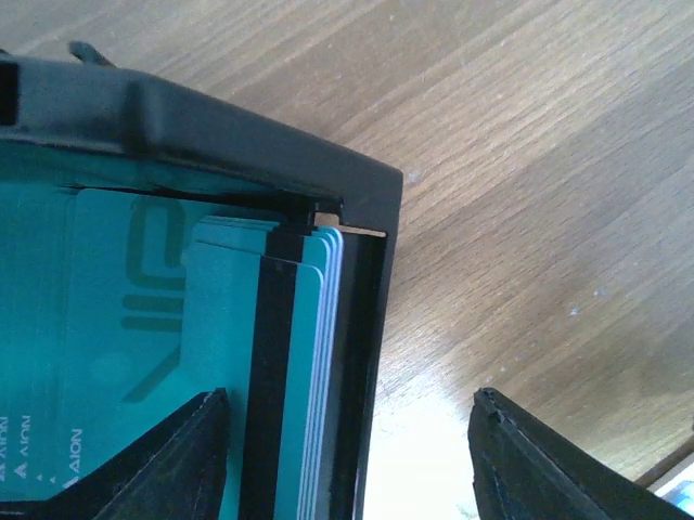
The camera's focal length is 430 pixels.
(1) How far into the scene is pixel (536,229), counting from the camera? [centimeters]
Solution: 13.2 centimeters.
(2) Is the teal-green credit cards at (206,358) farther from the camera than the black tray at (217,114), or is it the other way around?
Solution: The teal-green credit cards.
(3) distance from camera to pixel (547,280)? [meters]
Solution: 0.134 meters.
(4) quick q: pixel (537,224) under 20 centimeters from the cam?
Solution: Yes.
